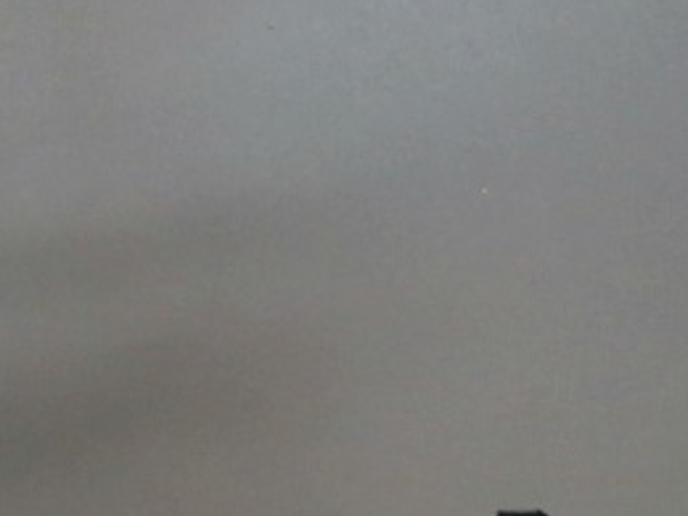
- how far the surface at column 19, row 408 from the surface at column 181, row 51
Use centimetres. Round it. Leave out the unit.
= 23
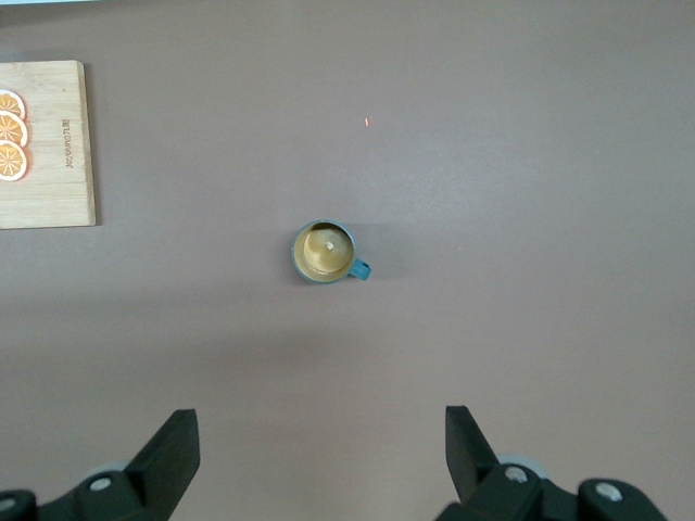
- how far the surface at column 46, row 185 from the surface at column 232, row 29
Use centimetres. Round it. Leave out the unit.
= 36
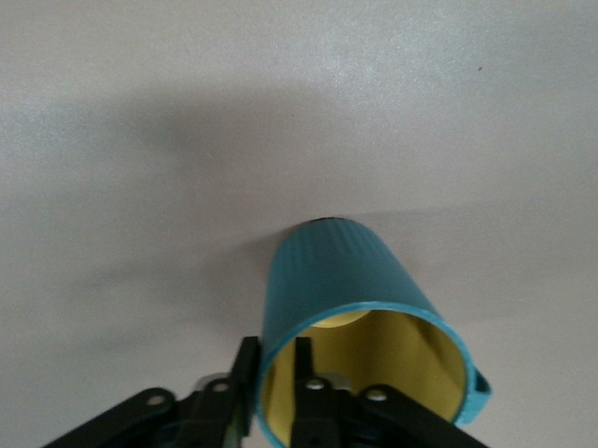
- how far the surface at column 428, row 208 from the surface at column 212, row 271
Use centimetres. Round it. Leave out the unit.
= 13
